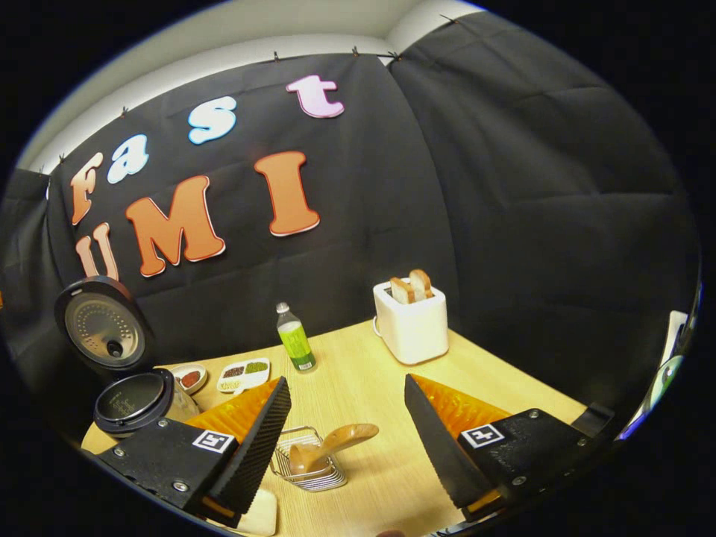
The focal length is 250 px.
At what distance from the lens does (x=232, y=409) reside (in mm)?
90

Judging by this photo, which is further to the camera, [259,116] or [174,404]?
[259,116]

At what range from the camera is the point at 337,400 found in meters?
0.413

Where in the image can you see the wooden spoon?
[329,445]

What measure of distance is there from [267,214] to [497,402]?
0.813 meters

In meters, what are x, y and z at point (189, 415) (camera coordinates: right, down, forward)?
(-0.303, 0.307, 0.269)

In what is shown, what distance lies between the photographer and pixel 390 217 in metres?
0.812

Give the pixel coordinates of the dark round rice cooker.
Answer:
(130, 400)

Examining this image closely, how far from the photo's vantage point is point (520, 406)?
258 millimetres

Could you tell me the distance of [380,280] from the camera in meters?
0.842

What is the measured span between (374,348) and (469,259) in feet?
1.643

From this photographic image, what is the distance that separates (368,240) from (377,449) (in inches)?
27.16

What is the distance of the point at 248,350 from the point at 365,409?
570mm

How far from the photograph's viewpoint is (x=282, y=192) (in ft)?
2.321

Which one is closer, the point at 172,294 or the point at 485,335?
the point at 172,294

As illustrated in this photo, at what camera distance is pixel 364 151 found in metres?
0.746

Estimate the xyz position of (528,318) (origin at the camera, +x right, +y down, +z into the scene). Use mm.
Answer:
(551, 177, 604)

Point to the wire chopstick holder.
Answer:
[311,470]

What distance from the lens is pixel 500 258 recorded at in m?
0.679
